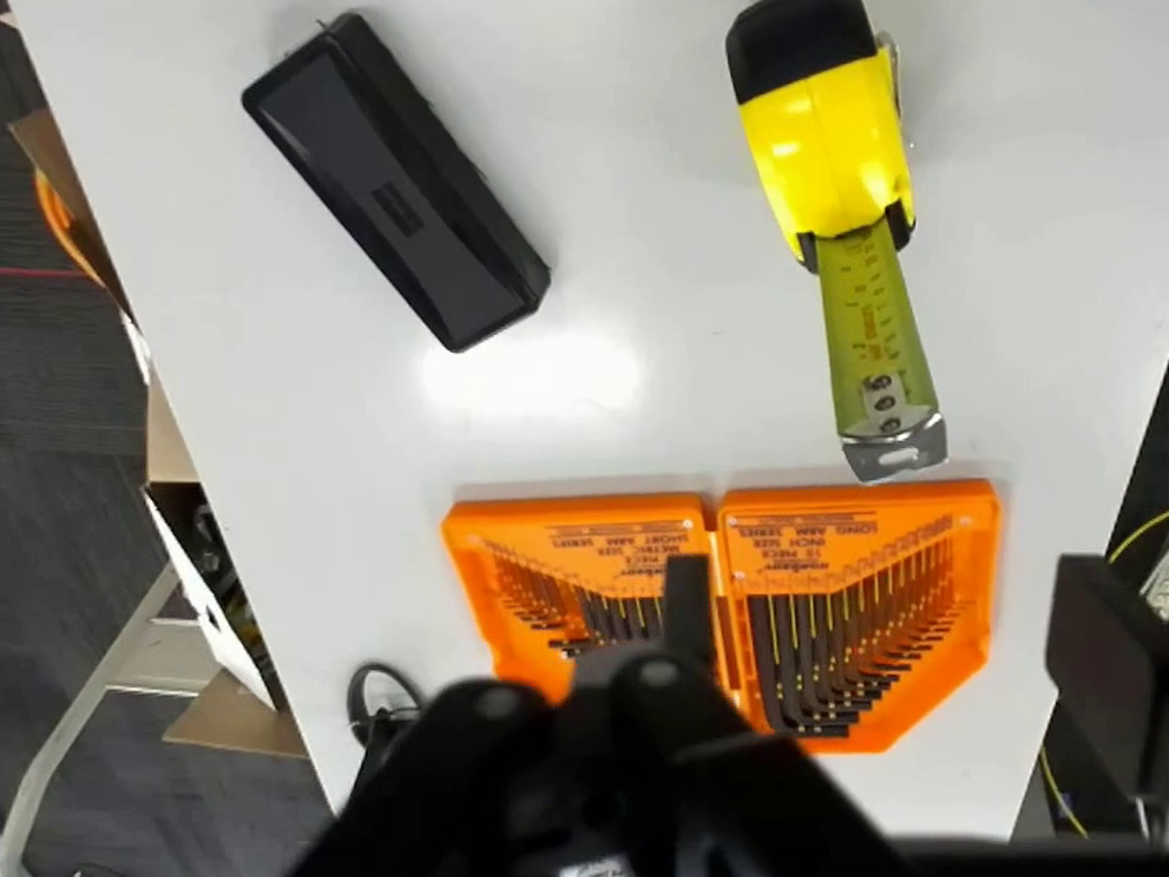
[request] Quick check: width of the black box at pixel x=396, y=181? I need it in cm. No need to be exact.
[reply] 5 centimetres.
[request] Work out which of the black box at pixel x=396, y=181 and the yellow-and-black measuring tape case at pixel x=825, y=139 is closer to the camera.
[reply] The yellow-and-black measuring tape case.
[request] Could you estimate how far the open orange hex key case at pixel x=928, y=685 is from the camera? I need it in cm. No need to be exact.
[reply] 54 centimetres.
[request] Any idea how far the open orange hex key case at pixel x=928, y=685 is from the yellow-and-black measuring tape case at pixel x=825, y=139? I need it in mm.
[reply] 325 millimetres.
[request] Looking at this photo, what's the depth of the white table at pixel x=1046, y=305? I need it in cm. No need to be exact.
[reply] 41 centimetres.
